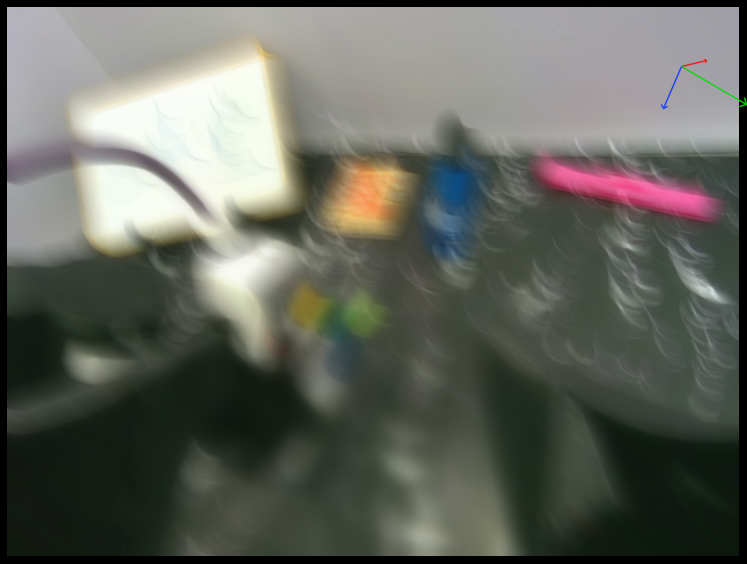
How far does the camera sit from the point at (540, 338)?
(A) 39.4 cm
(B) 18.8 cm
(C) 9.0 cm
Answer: A
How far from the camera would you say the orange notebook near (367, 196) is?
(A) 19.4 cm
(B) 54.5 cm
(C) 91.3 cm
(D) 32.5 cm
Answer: B
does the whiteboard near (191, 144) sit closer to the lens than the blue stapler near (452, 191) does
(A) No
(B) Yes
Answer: A
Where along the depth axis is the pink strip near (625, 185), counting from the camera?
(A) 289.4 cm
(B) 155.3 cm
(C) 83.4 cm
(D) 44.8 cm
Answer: D
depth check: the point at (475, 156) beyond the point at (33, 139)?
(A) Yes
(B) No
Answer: B
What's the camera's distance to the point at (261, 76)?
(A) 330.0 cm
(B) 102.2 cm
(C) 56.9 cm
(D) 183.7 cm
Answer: C
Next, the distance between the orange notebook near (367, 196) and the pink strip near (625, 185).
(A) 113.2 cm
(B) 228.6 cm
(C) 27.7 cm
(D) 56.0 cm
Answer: C
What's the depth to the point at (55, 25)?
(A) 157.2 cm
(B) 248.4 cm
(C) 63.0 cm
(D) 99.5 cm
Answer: C
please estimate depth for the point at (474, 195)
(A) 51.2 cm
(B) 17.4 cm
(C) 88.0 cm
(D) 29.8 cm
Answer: A
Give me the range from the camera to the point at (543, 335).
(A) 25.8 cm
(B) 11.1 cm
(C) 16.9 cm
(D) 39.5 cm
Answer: D
